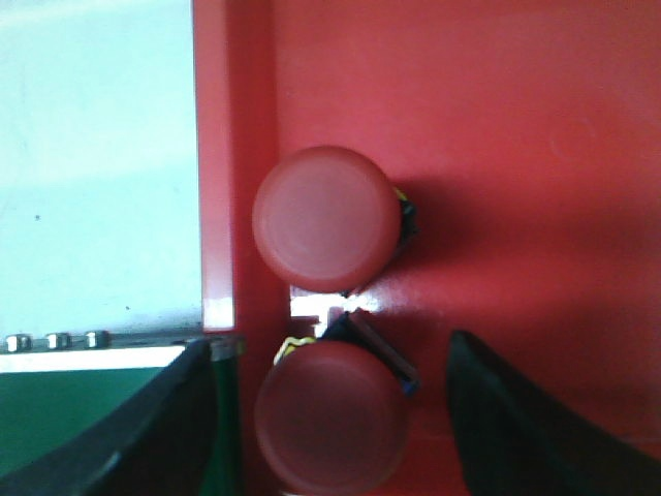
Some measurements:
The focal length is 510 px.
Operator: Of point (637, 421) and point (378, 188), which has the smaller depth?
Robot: point (378, 188)
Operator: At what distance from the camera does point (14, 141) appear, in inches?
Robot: ~9.6 in
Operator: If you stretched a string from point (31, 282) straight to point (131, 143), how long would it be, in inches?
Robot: ~3.1 in
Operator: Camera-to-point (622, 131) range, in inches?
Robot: ~7.5 in
